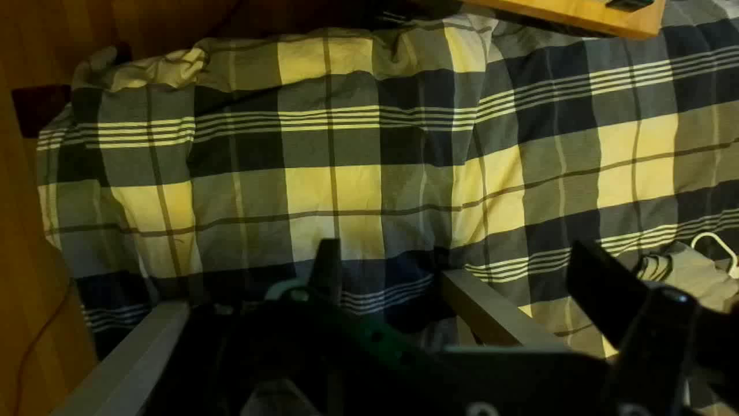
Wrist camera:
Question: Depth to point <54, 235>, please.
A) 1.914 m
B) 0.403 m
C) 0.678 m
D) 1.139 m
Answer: C)

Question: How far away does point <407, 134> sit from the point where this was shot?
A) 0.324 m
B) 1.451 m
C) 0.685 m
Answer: C)

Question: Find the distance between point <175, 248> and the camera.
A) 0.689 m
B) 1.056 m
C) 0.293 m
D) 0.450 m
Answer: A)

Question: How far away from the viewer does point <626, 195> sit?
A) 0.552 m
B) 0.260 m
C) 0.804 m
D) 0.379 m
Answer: C)

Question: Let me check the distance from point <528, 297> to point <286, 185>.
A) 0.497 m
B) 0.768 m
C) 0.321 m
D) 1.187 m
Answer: A)

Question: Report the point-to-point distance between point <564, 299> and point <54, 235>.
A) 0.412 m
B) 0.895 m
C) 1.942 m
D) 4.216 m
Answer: B)

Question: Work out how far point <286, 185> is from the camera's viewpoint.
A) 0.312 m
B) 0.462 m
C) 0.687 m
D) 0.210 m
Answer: C)

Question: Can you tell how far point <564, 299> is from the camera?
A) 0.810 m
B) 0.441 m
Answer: A)

